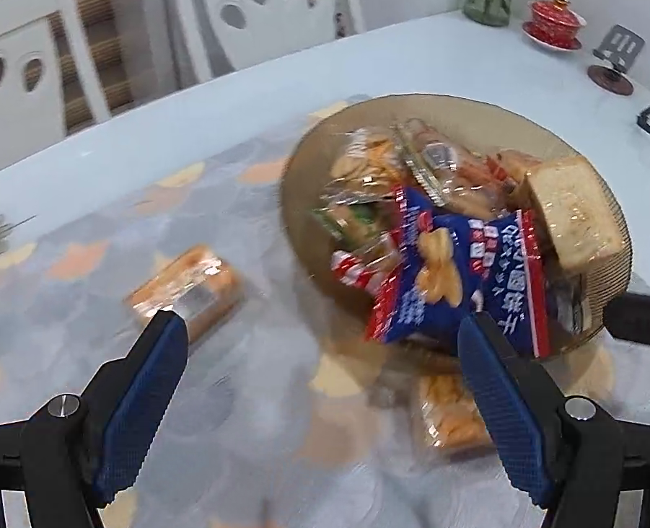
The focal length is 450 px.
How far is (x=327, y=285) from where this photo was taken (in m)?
0.261

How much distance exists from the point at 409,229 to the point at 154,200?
0.869ft

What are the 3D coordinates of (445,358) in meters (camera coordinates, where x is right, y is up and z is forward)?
(0.068, -0.055, 0.243)

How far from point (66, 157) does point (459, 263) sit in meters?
0.447

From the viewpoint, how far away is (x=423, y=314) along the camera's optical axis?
221 mm

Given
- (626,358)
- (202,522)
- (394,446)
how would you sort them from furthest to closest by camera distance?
(626,358), (394,446), (202,522)

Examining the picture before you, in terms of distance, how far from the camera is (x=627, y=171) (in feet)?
1.503

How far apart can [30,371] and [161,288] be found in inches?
5.02

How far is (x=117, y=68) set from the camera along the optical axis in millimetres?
1488

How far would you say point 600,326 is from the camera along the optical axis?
23.6 centimetres

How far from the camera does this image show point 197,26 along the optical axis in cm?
60.2

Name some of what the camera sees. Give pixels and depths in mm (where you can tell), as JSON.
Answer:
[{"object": "blue snack bag", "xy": [454, 281], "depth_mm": 230}, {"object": "wrapped bread slice", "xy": [575, 215], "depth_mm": 258}, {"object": "golden-brown glass plate", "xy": [467, 103]}, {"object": "small stand", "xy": [616, 56], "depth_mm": 557}, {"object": "red lidded cup", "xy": [553, 22], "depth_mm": 604}]

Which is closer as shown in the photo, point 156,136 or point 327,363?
point 327,363

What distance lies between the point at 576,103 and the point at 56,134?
0.810 meters

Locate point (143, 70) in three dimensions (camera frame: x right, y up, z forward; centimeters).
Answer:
(-56.2, 57.9, 118.2)

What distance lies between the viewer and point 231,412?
275 mm

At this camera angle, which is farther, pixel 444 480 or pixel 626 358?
pixel 626 358

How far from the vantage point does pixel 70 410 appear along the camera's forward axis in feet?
0.243
